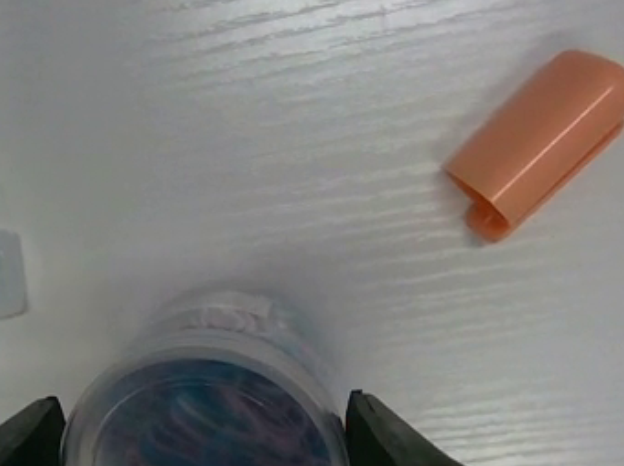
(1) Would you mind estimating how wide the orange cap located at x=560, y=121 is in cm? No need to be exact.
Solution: 2
